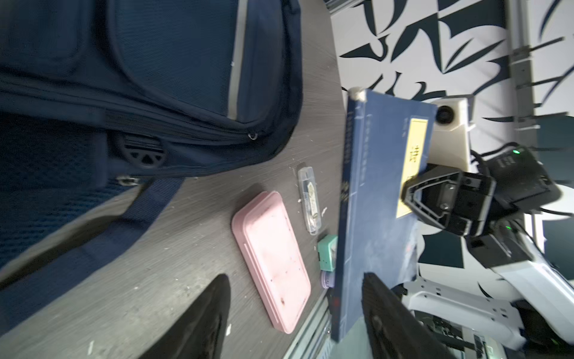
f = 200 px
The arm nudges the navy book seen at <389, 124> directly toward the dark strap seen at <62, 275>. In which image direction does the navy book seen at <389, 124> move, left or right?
Left
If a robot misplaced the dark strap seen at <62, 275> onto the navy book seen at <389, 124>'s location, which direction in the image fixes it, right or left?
Left
